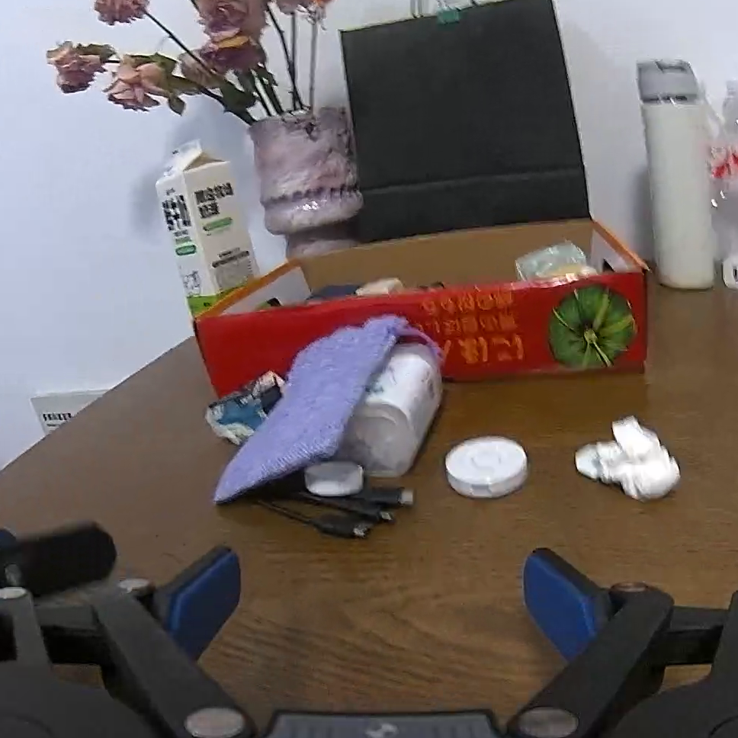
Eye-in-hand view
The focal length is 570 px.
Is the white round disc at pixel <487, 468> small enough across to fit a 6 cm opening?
yes
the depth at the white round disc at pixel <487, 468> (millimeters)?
roughly 261 mm
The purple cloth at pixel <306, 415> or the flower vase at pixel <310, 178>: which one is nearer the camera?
the purple cloth
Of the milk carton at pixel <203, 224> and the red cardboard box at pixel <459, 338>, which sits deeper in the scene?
the milk carton
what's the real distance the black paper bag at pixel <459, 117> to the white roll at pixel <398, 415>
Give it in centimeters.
roughly 40.5 cm
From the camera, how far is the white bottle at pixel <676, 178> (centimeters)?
roughly 44.5 cm
